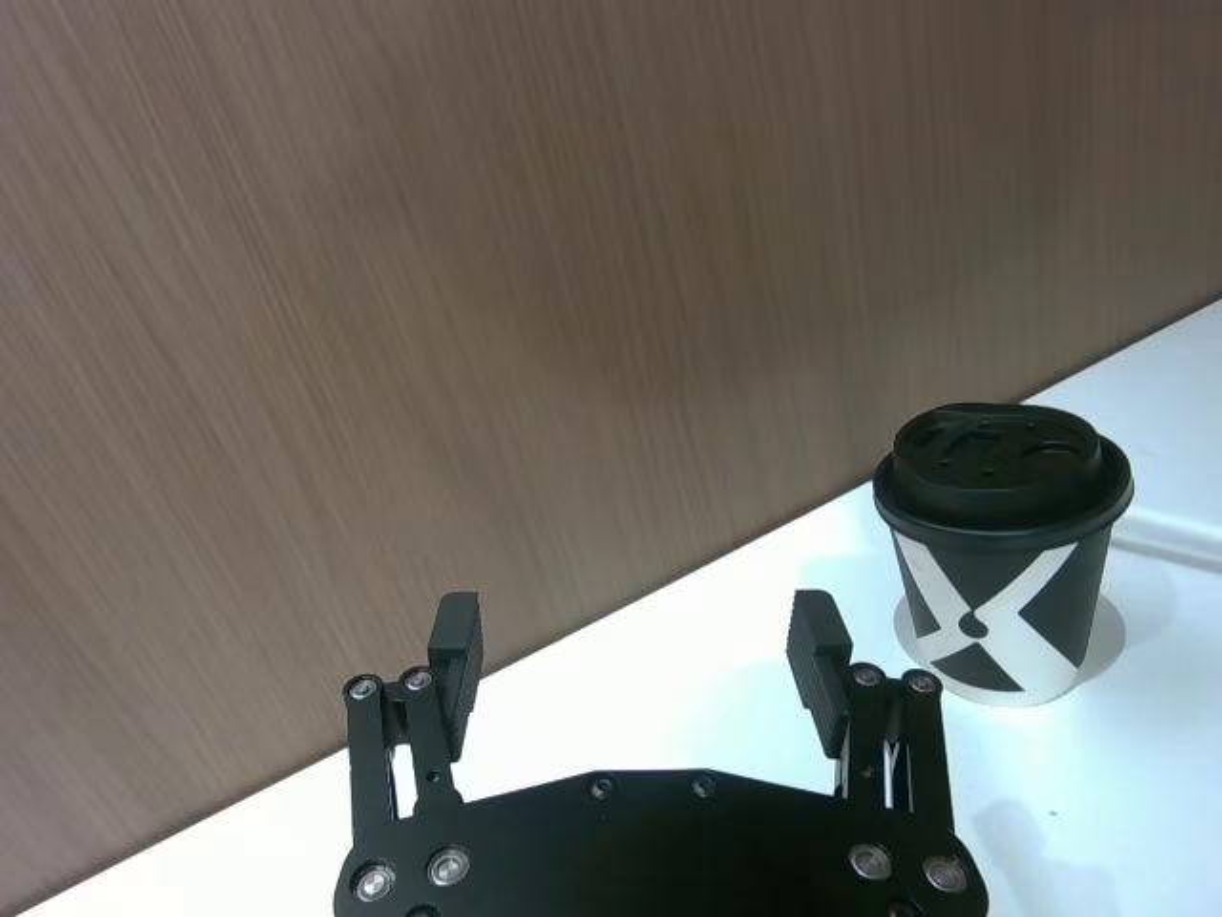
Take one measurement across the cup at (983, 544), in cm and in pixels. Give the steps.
Actual size ≈ 8.3 cm
Endpoints: (880, 515), (1101, 579)
Size in the image = √((1101 − 880)² + (579 − 515)²) = 230 px
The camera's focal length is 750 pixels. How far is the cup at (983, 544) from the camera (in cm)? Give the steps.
Distance = focal length × actual size / size in the image = 750 × 8.3 / 230 = 27.1 cm
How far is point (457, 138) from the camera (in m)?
0.330
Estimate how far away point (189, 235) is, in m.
0.298
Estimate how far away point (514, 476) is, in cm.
39.2
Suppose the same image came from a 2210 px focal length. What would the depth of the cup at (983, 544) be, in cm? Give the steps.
Distance = focal length × actual size / size in the image = 2210 × 8.3 / 230 = 79.8 cm
